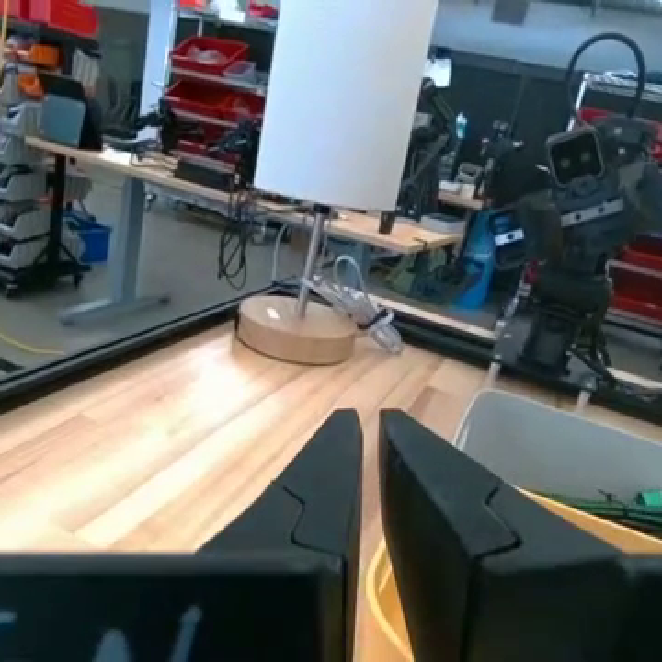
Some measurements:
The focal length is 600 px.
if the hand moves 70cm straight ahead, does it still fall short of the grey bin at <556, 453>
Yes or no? No.
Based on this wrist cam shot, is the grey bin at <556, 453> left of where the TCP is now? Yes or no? No.
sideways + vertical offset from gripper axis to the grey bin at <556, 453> Right 16.8cm, then down 17.9cm.
